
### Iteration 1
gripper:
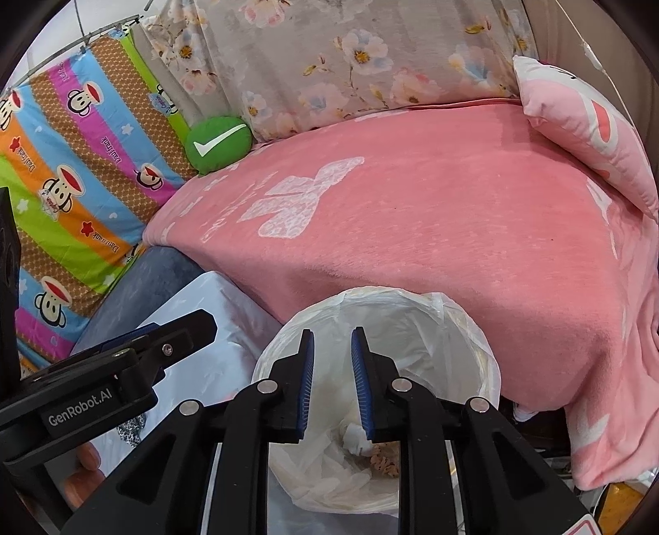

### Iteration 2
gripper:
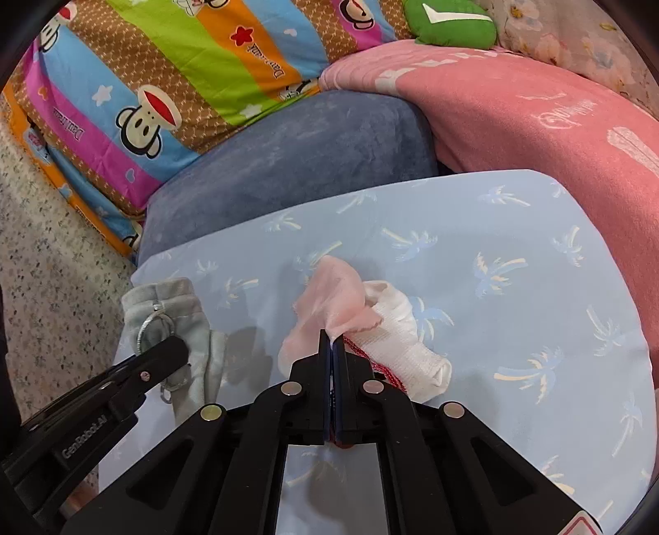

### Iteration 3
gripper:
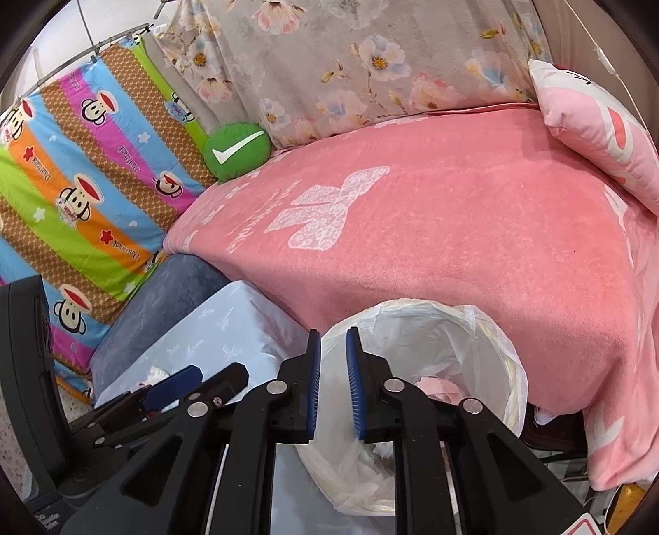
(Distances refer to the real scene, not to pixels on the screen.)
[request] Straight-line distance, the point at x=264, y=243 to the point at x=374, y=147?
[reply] approximately 40.3 centimetres
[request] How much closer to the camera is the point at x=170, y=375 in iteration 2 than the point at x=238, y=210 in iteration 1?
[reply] 45.2 centimetres
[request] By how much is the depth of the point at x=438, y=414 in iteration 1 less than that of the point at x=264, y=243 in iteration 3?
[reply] 44.1 centimetres
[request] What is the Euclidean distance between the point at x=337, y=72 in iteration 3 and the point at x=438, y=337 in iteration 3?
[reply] approximately 87.2 centimetres
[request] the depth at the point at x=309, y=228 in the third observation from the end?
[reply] approximately 40.0 centimetres
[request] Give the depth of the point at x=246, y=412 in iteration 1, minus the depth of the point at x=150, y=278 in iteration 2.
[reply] -29.6 centimetres
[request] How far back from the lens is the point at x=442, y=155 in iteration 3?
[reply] approximately 45.9 centimetres
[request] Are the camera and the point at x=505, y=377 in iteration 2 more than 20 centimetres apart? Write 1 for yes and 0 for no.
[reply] 0
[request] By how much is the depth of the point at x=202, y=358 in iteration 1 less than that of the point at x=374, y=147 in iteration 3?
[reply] 27.9 centimetres
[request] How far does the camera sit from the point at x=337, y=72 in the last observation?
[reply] approximately 67.1 centimetres
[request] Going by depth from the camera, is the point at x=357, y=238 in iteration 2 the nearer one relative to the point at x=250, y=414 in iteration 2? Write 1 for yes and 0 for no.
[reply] 0
